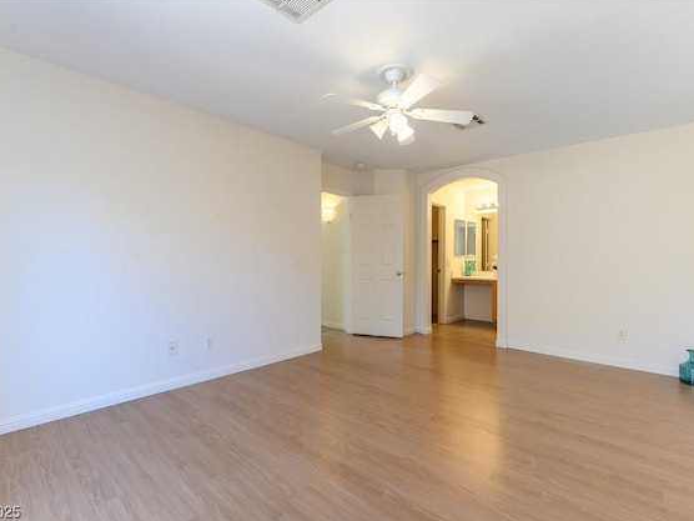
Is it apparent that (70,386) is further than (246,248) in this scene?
No

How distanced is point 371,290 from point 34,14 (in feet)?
14.6

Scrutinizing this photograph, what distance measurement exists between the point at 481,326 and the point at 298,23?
5541 millimetres

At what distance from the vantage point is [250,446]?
2309 mm

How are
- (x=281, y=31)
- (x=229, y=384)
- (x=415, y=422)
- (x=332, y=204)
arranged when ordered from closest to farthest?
(x=281, y=31), (x=415, y=422), (x=229, y=384), (x=332, y=204)

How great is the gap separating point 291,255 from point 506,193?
2945mm

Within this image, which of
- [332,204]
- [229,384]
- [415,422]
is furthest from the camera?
[332,204]

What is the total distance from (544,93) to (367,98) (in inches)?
56.3

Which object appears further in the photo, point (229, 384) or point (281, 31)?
point (229, 384)

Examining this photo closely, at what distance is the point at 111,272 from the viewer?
9.61 feet

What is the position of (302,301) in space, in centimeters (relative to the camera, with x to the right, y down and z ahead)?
(-54, 50, 445)

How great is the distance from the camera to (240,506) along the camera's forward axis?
1775mm

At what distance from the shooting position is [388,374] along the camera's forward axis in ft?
12.2

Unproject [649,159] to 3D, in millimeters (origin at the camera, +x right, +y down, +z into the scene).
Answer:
(3186, -1064, 3819)

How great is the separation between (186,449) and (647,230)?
4.70 m

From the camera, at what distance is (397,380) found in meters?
3.52

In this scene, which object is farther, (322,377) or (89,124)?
(322,377)

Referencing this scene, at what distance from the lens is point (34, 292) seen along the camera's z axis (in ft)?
8.43

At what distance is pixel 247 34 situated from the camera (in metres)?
2.22

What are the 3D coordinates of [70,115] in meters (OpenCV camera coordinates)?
(-2.05, -1.08, 2.73)

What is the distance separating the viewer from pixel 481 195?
23.5ft

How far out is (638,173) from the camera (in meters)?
3.89

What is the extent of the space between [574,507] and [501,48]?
8.50ft
